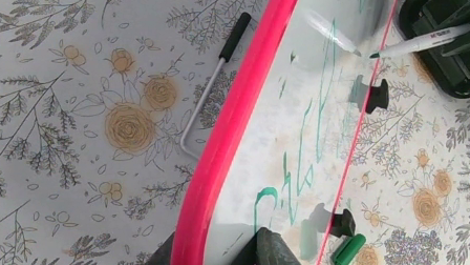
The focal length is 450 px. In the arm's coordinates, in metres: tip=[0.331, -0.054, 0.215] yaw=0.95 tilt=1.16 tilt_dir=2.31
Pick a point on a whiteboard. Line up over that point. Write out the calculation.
Whiteboard: at (276, 186)
Going straight down, the gripper lands at: (227, 242)
Offset right in the picture ~ 0.014 m
Offset up in the picture ~ 0.018 m
Picture right, in the arm's axes = (cos(yaw), sin(yaw)) = (cos(0.95), sin(0.95)) = (0.582, 0.813)
Picture up, in the arm's axes = (-sin(yaw), cos(yaw)) = (-0.813, 0.582)
Move = offset right * picture right + offset up * picture up = 0.014 * (0.582, 0.813) + 0.018 * (-0.813, 0.582) = (-0.006, 0.022) m
Goal = tip + move = (0.331, -0.054) + (-0.006, 0.022) = (0.325, -0.032) m
Distance to move = sqrt((-0.006)**2 + 0.022**2) = 0.023 m
Already lined up (within 0.02 m)? 0.023 >= 0.02, so no
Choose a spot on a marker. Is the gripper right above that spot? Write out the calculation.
Marker: at (427, 41)
Going straight down, the gripper lands at: (227, 242)
Offset right in the picture ~ 0.188 m
Offset up in the picture ~ 0.159 m
Picture right, in the arm's axes = (cos(yaw), sin(yaw)) = (cos(0.95), sin(0.95)) = (0.582, 0.813)
Picture up, in the arm's axes = (-sin(yaw), cos(yaw)) = (-0.813, 0.582)
Move = offset right * picture right + offset up * picture up = 0.188 * (0.582, 0.813) + 0.159 * (-0.813, 0.582) = (-0.020, 0.245) m
Goal = tip + move = (0.331, -0.054) + (-0.020, 0.245) = (0.311, 0.191) m
Distance to move = sqrt((-0.020)**2 + 0.245**2) = 0.246 m
Lined up (within 0.02 m)? 0.246 >= 0.02, so no
